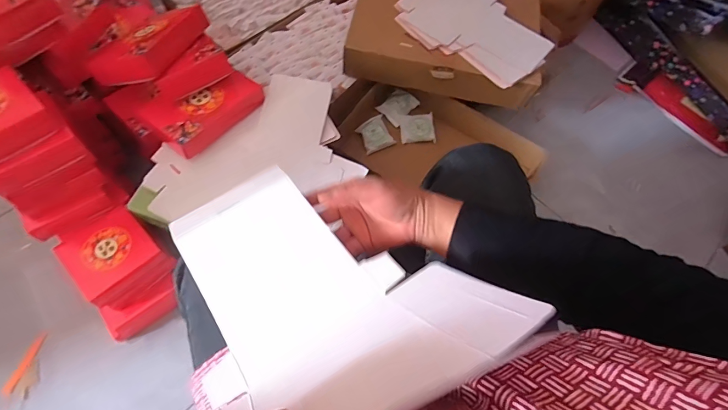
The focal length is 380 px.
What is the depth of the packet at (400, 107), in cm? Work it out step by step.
Edges: (412, 94), (387, 119)
True size ~ 9.6 cm
Size in pixels = sqrt((412 - 387)**2 + (119 - 94)**2) = 35 px
Depth = focal length * true size / size in pixels = 380 * 9.6 / 35 = 104.2 cm
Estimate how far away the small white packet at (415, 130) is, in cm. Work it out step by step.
Edges: (399, 127), (434, 127)
True size ~ 9.4 cm
Size in pixels = 434 - 399 = 35 px
Depth = focal length * true size / size in pixels = 380 * 9.4 / 35 = 102.1 cm
